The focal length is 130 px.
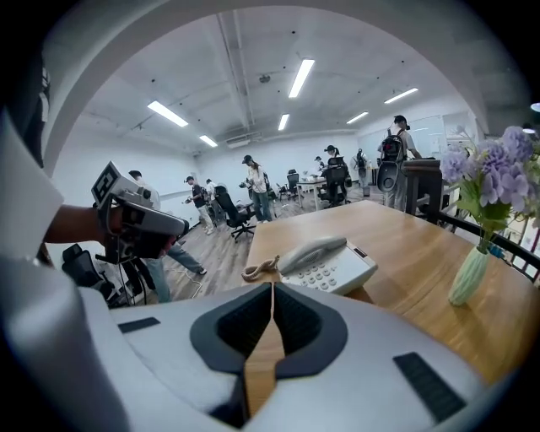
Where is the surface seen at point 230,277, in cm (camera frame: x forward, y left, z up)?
(150.2, 53.0, -75.2)

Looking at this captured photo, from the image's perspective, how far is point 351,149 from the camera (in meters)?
4.859

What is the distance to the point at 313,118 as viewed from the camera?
4.370 m

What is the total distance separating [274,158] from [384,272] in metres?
5.389

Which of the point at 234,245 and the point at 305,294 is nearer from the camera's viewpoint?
the point at 305,294

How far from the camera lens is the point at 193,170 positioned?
461.5cm

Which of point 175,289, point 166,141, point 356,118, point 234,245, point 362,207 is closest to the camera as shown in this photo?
point 362,207

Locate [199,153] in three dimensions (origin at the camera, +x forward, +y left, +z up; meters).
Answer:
(4.759, 3.165, 2.808)

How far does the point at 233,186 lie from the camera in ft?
16.777

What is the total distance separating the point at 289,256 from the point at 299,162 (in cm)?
537.4

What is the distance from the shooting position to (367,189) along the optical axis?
3414mm

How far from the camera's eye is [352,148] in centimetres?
485.1

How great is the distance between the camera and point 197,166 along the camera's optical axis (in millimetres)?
4904

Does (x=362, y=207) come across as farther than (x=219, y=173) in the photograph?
No

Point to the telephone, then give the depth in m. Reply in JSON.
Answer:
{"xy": [328, 265], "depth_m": 0.275}

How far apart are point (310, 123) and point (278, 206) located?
12.499 ft

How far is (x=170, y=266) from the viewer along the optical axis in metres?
1.963

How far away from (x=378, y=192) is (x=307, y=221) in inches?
174.71
